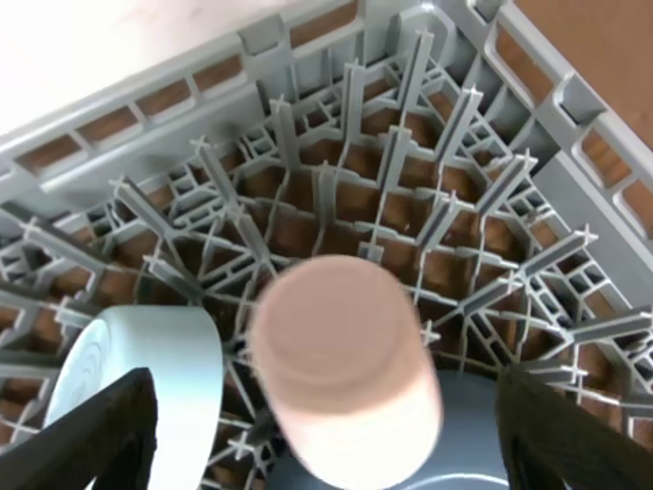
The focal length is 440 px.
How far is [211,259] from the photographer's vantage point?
32.4 centimetres

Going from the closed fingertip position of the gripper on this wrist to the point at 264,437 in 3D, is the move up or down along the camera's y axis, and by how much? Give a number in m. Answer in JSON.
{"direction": "down", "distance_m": 0.085}

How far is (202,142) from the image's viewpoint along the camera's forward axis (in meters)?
0.26

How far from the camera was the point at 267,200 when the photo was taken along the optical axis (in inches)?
12.88

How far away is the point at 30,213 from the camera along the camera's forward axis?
12.34 inches

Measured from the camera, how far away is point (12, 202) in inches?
11.63

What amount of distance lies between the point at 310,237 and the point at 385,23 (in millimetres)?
175

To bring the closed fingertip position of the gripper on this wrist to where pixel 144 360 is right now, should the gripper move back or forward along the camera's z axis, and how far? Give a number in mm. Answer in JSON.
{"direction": "forward", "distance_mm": 105}

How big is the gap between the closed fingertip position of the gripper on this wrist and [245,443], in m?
0.20

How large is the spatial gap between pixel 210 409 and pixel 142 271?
0.15 meters

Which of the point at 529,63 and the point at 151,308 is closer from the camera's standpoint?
the point at 151,308

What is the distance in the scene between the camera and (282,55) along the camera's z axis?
31.0cm

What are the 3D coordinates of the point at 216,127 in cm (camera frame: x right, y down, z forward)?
(-8.2, -8.8, 33.1)

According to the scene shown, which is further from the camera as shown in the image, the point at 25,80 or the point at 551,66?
the point at 25,80

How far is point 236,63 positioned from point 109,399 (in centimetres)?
26.7

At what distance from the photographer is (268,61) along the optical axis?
0.31 m

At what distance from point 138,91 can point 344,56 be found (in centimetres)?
16.2

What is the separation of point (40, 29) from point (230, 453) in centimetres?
31.0

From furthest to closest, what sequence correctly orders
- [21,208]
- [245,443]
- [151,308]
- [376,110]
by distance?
[376,110], [21,208], [245,443], [151,308]

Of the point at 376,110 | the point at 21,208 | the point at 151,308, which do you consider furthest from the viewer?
the point at 376,110

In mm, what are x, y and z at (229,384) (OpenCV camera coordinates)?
(-66, 94, 299)

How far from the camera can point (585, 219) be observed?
0.30m

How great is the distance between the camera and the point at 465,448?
0.20 meters

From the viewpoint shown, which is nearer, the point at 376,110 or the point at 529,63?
the point at 529,63

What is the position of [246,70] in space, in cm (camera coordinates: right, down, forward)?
(-5.5, -12.1, 30.4)

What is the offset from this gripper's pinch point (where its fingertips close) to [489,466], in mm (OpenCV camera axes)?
(72, 64, 100)

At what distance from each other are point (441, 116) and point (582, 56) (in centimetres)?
13.4
